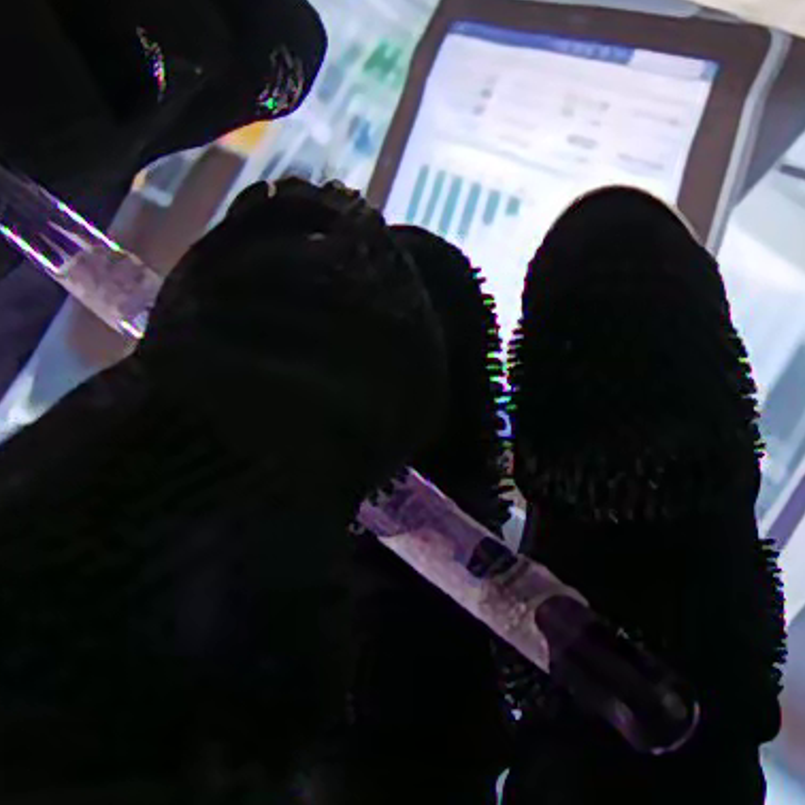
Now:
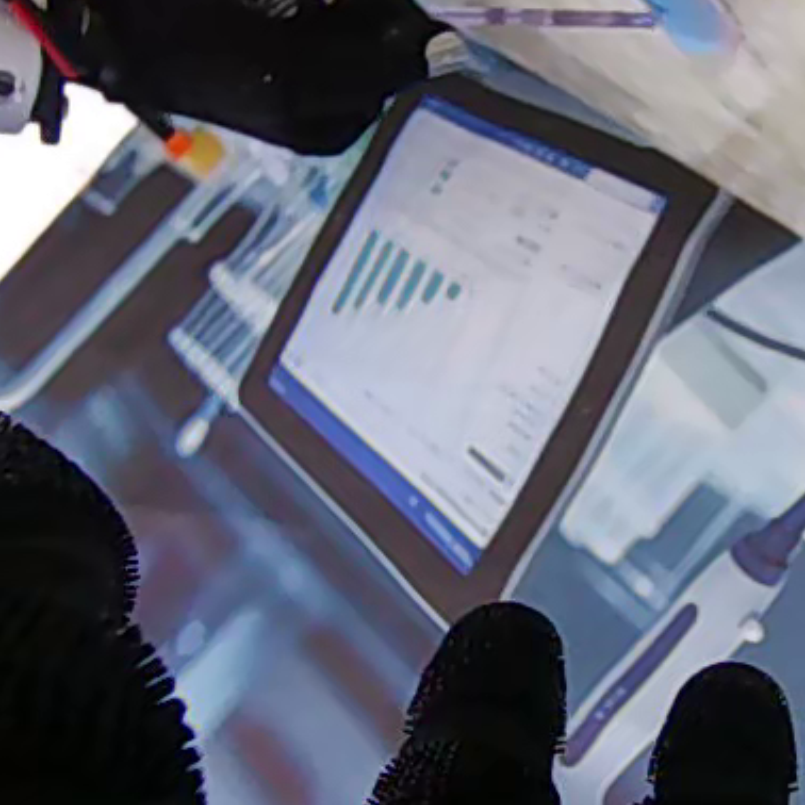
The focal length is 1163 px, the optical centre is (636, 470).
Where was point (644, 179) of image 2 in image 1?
[691, 49]
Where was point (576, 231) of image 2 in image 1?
[629, 117]
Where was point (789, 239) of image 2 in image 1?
out of view
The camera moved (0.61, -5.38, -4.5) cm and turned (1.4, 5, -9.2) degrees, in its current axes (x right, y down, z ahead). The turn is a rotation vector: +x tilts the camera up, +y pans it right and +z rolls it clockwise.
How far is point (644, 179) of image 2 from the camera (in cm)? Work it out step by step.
Same point in image 1: (691, 49)
Lens distortion: small
Corrected for the turn = (691, 49) rotated by (-1.4, -5, 9.2) degrees = (653, 88)
Shift in y = 88 - 179 = -91 px
Pixels from centre = 88 - 470 = -382 px
Depth = (focal length * move down - pixels from centre * move ahead) / shift = (1163 * (-5.38) - (-382) * (-4.5)) / (-91) = (-6256.94 - 1719) / (-91) = -7975.94 / (-91) = 87.6 cm
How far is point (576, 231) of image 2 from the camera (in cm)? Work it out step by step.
Same point in image 1: (629, 117)
Lens distortion: small
Corrected for the turn = (629, 117) rotated by (-1.4, -5, 9.2) degrees = (582, 142)
Shift in y = 142 - 231 = -89 px
Pixels from centre = 142 - 470 = -328 px
Depth = (focal length * move down - pixels from centre * move ahead) / shift = (1163 * (-5.38) - (-328) * (-4.5)) / (-89) = (-6256.94 - 1476) / (-89) = -7732.94 / (-89) = 86.9 cm
